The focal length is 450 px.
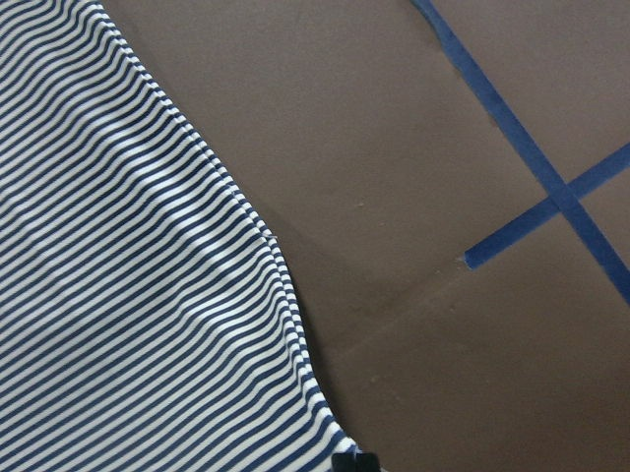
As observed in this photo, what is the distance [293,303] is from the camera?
0.731 feet

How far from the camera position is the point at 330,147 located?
24.9cm

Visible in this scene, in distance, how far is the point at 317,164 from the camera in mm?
249

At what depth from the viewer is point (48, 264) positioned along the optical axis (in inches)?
10.07

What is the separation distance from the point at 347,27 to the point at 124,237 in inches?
6.68

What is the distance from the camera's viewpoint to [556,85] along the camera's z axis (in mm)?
237

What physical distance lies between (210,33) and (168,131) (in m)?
0.062

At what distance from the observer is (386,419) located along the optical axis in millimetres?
235

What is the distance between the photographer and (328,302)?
243mm

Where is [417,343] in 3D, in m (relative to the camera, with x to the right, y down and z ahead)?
(0.053, 0.057, 0.236)

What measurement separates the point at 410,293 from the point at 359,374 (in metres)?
0.050

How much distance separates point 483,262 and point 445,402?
7.5 centimetres

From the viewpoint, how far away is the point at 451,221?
239 millimetres

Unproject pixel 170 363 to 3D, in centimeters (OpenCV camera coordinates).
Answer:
(-7.6, 6.7, 23.7)

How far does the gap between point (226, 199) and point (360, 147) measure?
77 mm

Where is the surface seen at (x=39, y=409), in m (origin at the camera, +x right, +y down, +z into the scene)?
(-0.149, 0.094, 0.244)

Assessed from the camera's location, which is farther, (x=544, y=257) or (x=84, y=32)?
(x=84, y=32)

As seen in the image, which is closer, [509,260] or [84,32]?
[509,260]

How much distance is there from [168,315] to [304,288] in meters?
0.074

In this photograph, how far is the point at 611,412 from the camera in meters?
0.222
